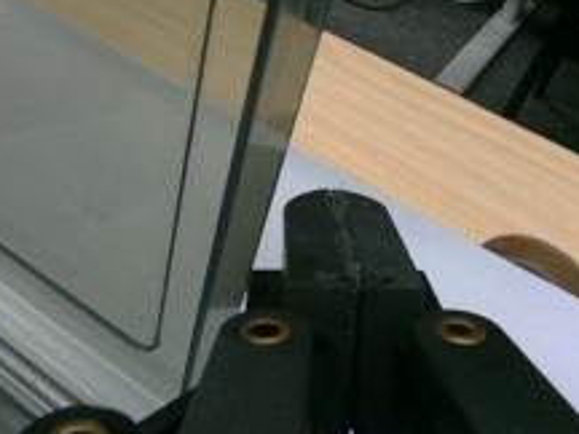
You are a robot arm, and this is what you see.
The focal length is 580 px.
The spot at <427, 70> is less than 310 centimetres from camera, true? yes
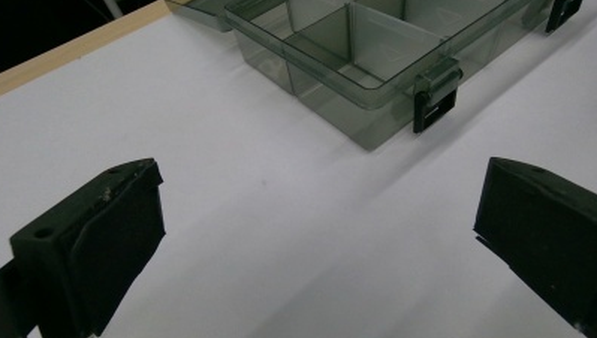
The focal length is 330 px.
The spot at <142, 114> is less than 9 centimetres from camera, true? no
